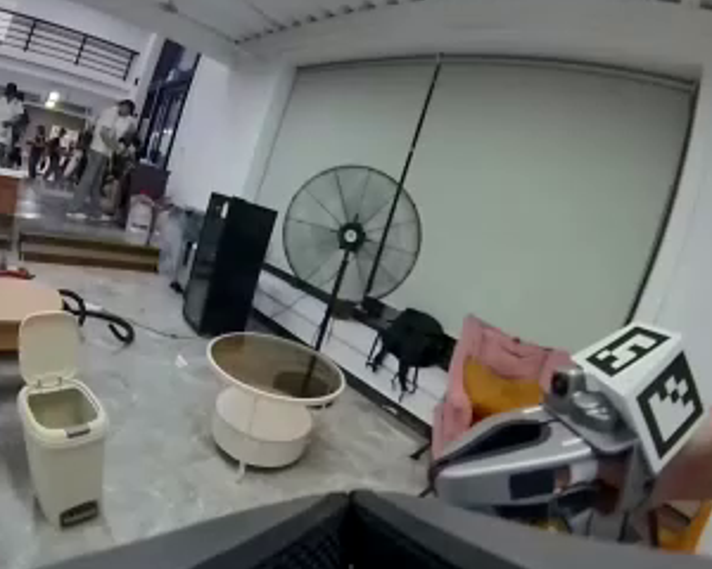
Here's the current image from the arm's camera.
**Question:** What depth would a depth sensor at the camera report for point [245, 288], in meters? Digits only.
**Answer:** 2.68

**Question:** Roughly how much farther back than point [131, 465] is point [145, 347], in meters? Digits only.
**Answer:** 0.92

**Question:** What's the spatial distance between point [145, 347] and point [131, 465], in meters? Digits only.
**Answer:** 1.08

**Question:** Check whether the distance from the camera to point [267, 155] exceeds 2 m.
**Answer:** yes

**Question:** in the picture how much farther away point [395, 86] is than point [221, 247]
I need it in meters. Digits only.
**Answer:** 0.38

